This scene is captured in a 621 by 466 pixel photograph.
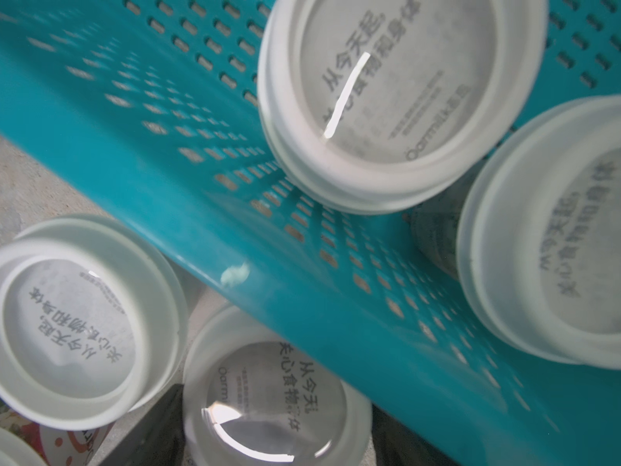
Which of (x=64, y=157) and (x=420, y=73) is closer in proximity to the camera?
(x=64, y=157)

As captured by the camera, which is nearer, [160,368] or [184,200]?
[184,200]

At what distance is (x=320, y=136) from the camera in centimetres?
7.3

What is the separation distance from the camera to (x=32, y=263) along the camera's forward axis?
74 mm

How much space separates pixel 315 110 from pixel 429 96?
0.105ft

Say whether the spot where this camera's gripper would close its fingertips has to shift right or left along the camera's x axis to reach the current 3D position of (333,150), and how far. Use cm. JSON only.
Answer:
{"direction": "right", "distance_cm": 1.7}

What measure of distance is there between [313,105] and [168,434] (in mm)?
97

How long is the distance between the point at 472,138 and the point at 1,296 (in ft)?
0.510

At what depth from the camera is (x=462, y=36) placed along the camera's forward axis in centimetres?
7.7

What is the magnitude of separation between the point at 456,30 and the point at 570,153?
42 mm

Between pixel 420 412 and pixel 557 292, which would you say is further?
pixel 557 292

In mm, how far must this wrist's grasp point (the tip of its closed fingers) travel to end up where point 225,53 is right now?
158

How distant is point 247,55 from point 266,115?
85mm

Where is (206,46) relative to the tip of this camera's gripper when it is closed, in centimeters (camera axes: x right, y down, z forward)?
(-4.6, -14.9, 4.9)

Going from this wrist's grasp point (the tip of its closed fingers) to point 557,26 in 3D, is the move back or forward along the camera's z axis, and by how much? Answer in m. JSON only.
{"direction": "forward", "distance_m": 0.055}

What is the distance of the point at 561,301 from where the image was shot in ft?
0.290

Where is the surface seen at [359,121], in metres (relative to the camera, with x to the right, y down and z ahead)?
(0.014, -0.030, 0.080)

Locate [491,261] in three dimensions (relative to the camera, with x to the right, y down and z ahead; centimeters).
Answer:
(5.2, 0.8, 8.3)

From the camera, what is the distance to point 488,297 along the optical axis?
0.086 m

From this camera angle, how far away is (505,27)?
72 mm

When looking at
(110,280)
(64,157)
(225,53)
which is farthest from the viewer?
(225,53)

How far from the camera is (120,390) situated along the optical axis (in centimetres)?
8.1

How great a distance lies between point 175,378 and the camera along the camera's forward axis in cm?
14.7

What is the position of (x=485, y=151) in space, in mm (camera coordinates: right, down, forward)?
(47, -20, 79)

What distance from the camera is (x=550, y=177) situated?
0.079 meters

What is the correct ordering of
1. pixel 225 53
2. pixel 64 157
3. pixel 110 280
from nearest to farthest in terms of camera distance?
pixel 64 157
pixel 110 280
pixel 225 53

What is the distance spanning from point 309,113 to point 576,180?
7.7cm
